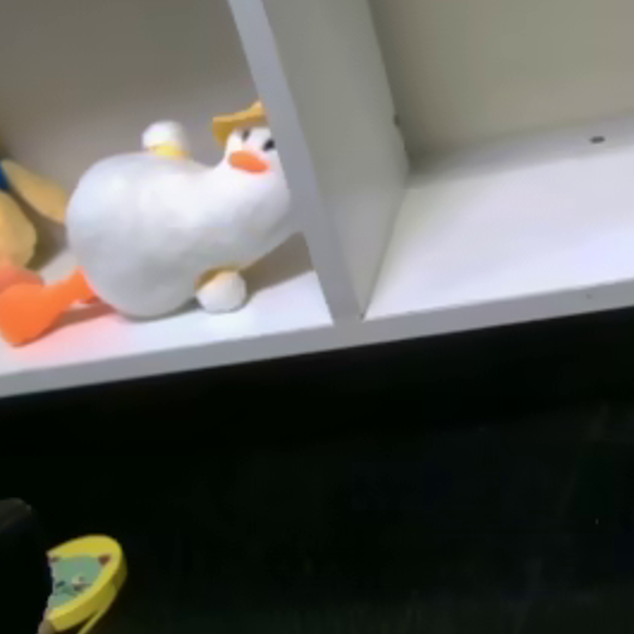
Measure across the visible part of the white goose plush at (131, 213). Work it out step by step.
Physical size: about 7.4 cm
Edges: (120, 157), (151, 317)
Apparent size = sqrt((151 - 120)^2 + (317 - 157)^2) = 163 px
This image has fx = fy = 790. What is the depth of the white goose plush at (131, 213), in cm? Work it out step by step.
Distance = focal length * physical size / apparent size = 790 * 7.4 / 163 = 35.9 cm
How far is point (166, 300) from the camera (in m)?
0.362
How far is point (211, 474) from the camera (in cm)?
40.1
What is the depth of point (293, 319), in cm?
33.7
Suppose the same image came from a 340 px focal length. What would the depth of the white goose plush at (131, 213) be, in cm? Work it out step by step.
Distance = focal length * physical size / apparent size = 340 * 7.4 / 163 = 15.4 cm
